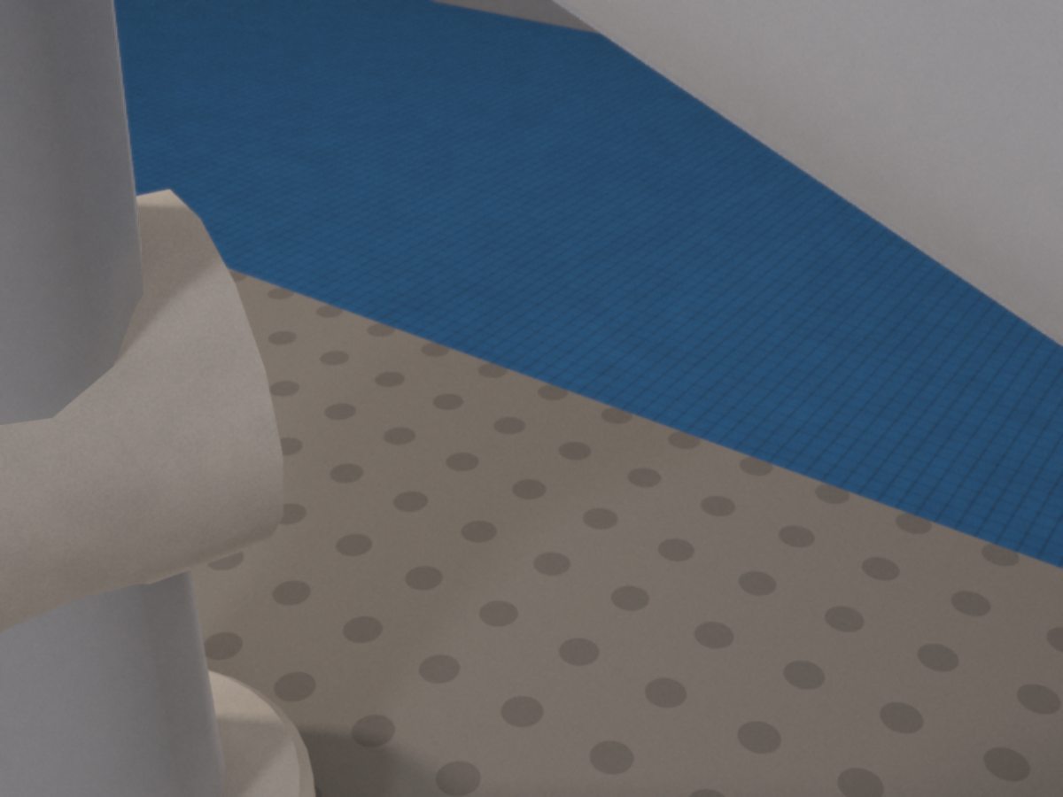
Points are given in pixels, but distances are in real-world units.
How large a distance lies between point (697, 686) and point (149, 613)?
0.237 meters

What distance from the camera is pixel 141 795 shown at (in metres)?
0.366

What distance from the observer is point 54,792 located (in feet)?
1.150

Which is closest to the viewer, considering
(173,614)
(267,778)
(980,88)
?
(980,88)

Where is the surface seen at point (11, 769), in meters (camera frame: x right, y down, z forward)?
(-0.140, 0.100, 0.346)

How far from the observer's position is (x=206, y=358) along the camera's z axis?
1.013 ft

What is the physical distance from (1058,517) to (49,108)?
5.639ft

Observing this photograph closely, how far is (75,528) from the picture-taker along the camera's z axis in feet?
0.983

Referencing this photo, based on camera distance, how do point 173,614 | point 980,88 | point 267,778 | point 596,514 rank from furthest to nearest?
point 596,514, point 267,778, point 173,614, point 980,88

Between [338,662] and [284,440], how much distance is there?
0.166 metres

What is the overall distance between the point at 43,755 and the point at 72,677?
27 millimetres

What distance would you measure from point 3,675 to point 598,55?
336.7cm

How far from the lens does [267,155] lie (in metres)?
2.874

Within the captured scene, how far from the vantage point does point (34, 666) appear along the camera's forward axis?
328 millimetres

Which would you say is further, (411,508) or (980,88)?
(411,508)

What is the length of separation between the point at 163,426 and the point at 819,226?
2.382 metres

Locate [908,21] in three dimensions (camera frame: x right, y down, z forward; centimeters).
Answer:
(3.9, -3.9, 13.1)

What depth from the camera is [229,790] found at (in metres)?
0.413

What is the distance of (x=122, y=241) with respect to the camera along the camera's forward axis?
290 millimetres

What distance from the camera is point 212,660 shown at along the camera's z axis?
51.3cm

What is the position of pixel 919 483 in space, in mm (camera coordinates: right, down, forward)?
(548, 121, 1815)

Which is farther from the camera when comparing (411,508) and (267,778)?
(411,508)
